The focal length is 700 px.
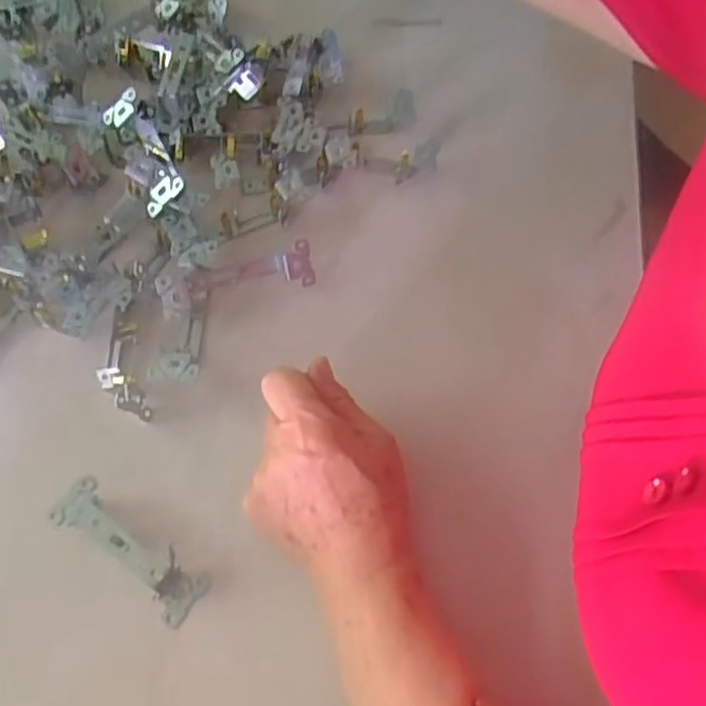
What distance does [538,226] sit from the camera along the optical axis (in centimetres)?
52.9

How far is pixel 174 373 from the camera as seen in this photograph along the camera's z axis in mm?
443

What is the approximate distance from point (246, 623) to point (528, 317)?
0.276 meters

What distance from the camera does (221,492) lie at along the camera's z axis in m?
0.431

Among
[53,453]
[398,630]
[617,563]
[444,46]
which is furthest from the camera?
[444,46]

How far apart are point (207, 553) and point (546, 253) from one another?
0.316 m

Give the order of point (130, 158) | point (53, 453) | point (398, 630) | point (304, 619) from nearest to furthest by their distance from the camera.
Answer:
point (398, 630), point (304, 619), point (53, 453), point (130, 158)

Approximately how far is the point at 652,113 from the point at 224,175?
341 mm

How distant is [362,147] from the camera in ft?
1.807

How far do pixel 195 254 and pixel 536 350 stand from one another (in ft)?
0.808

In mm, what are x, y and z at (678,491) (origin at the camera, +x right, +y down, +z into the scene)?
(135, 57, 290)

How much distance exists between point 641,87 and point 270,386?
393 millimetres

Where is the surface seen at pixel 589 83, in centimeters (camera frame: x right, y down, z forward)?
(19.0, -21.7, 56.5)

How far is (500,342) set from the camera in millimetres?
492

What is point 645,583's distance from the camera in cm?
27.3

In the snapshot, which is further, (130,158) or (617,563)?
(130,158)

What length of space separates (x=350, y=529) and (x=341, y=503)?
0.55 inches

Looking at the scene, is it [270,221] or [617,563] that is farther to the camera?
[270,221]

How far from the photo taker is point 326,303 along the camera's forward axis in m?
0.492

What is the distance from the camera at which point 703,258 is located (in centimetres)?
30.3

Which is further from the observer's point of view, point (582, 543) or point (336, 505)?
point (336, 505)

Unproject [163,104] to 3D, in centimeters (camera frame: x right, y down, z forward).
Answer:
(-14.4, -18.9, 53.4)

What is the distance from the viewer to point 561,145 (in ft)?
1.808
